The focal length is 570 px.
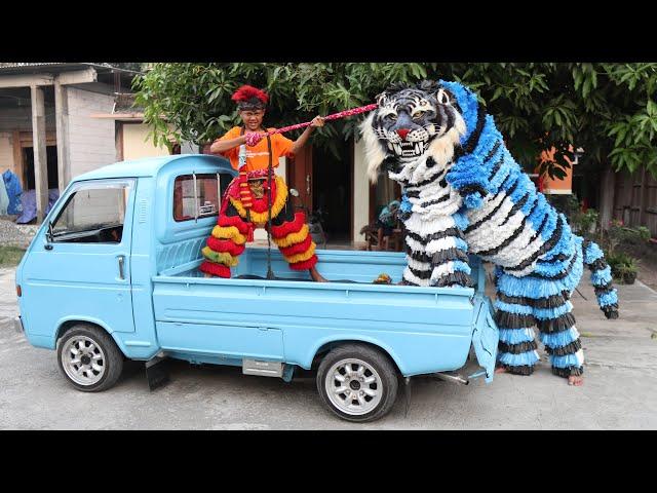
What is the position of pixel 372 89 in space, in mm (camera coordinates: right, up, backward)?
(414, 1484, -5391)

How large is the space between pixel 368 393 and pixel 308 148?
6597 millimetres

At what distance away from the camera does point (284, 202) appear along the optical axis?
15.6ft

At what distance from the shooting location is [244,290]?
380 cm

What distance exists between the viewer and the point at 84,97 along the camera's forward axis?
14.1 meters

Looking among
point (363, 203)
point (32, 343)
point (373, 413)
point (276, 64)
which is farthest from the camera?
point (363, 203)

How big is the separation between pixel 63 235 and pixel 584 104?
4635mm

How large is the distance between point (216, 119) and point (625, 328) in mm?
4793

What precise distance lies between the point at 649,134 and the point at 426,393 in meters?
2.96

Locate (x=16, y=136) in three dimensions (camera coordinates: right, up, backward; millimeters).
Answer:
(-9013, 3192, -16453)

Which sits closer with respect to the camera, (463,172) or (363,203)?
(463,172)

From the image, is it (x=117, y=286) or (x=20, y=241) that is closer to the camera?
(x=117, y=286)

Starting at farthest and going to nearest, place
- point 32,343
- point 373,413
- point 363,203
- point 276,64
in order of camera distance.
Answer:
1. point 363,203
2. point 276,64
3. point 32,343
4. point 373,413

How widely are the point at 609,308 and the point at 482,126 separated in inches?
75.3

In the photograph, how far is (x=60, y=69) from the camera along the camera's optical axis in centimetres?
1312

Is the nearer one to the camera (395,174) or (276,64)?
(395,174)

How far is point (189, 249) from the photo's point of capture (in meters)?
4.50

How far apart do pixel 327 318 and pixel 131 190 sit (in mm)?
1741

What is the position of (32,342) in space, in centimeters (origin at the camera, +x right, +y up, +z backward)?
(-229, -74, -440)

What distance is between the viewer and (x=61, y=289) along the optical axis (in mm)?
4227

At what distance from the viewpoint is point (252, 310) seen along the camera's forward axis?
12.3ft

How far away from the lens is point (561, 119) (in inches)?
201

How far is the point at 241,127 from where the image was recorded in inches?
188
